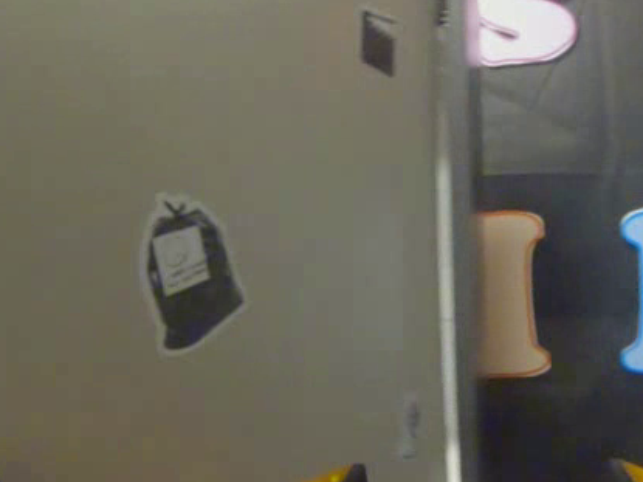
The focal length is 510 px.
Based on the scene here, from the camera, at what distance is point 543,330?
0.70 m

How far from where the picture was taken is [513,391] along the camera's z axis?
0.73 metres

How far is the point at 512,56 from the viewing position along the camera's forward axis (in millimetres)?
670

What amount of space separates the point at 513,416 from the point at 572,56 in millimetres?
661

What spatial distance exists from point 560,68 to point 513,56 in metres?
0.07

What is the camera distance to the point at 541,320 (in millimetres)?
702

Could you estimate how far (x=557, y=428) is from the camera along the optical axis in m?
0.70

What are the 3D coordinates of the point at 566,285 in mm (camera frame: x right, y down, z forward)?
(355, 75, 677)

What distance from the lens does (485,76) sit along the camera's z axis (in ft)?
2.29

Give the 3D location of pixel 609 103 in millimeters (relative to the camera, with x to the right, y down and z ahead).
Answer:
(394, -238, 616)

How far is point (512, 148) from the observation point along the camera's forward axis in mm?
692

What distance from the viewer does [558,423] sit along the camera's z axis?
0.70 metres

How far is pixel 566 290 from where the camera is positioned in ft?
2.22

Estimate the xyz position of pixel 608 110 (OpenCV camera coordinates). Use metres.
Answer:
(0.392, -0.224, 0.619)

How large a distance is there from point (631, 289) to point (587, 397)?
215 millimetres

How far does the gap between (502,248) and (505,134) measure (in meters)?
0.20

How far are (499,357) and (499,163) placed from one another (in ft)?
1.14

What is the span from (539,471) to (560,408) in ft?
0.49
